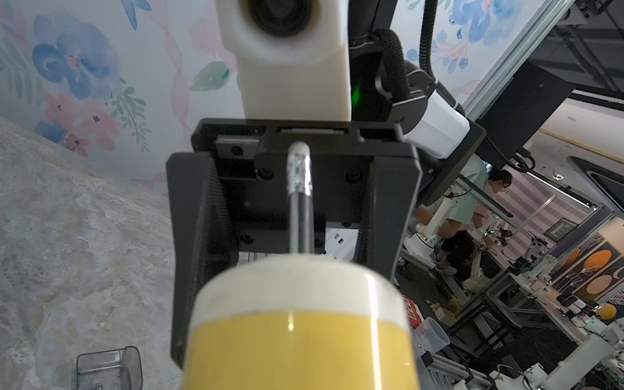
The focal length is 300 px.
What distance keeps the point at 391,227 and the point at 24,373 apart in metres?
0.395

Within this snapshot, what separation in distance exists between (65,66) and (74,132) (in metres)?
0.119

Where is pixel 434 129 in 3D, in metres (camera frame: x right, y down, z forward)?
(0.141, -0.069, 0.364)

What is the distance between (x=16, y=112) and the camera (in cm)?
59.0

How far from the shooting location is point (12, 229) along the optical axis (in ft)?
1.268

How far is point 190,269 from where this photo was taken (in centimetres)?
10.5

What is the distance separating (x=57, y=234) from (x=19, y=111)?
34.2 cm

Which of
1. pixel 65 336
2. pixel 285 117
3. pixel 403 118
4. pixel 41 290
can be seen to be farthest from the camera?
pixel 41 290

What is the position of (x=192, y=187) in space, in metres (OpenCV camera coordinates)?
(-0.049, -0.003, 0.120)

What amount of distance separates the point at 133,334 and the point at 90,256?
13.9 centimetres

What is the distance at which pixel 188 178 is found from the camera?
122 mm

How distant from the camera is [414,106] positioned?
24.6 cm

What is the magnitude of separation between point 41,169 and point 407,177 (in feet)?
2.057

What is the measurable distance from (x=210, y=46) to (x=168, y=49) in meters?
0.078

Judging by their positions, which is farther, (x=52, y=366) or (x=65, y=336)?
(x=65, y=336)

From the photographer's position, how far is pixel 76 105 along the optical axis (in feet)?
1.965

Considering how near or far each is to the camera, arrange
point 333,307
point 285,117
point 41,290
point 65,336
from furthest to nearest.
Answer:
point 41,290
point 65,336
point 285,117
point 333,307

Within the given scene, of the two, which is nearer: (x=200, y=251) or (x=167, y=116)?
(x=200, y=251)

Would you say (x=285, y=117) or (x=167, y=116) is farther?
(x=167, y=116)

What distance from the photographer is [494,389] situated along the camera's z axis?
2.658 ft

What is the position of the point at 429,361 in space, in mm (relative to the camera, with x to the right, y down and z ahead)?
(291, 390, 730)

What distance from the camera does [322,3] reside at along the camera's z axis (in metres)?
0.090

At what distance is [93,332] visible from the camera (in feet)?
1.135
